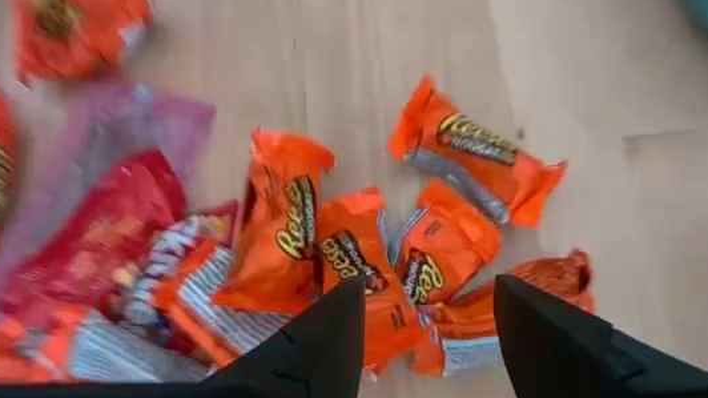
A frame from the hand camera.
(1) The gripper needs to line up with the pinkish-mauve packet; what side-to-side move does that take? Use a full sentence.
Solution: Compared with the fingertips, the pinkish-mauve packet sits off to the side by 12.9cm to the left.
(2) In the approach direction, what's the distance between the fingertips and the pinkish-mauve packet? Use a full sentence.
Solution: The along-axis distance from the fingertips to the pinkish-mauve packet works out to 10.0cm.
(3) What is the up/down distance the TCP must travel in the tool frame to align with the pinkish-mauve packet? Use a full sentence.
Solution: Relative to where the jaws point in the wrist view, the pinkish-mauve packet is 2.9cm up.
